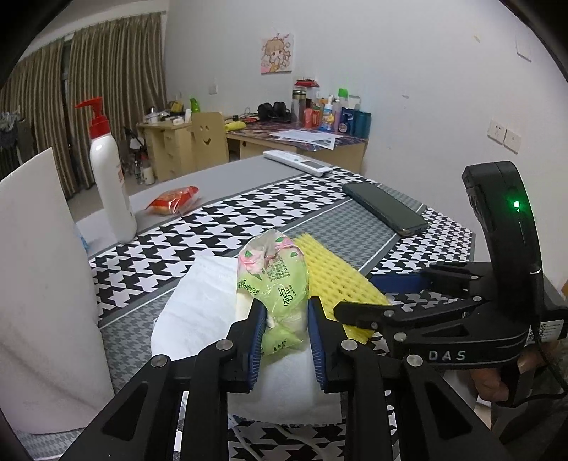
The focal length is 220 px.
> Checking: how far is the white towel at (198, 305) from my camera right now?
Roughly 13.8 cm.
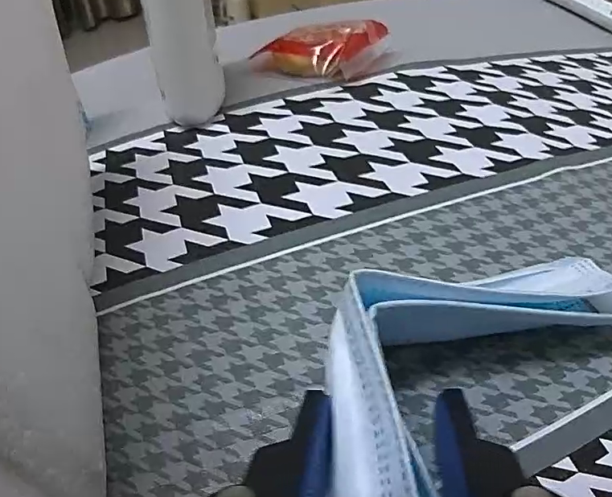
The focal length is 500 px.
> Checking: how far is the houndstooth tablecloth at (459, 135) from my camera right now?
Roughly 24.2 cm.
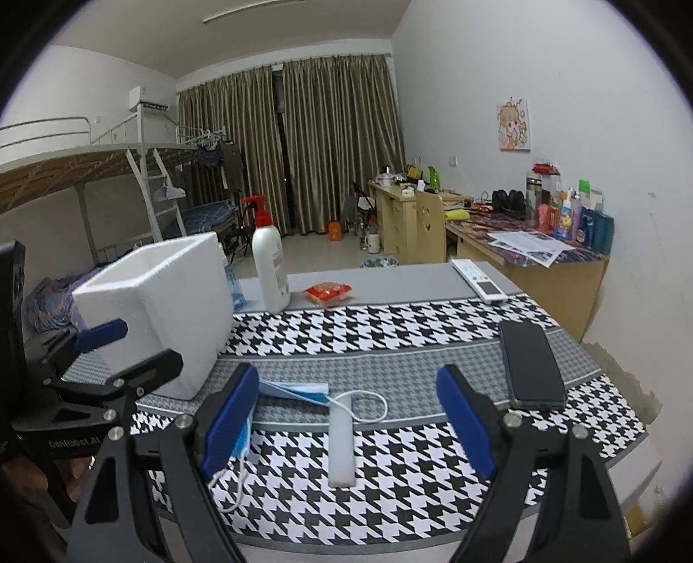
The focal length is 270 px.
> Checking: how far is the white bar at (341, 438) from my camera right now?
Roughly 22.1 cm.
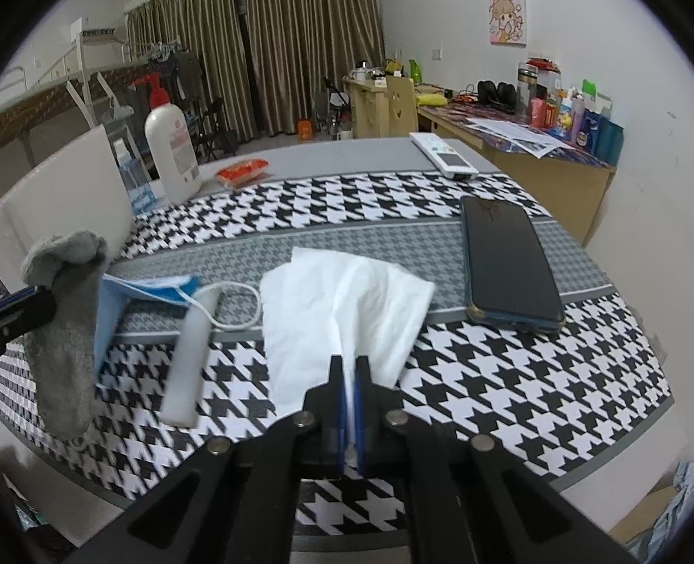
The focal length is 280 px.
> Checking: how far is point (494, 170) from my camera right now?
Roughly 35.7 cm.
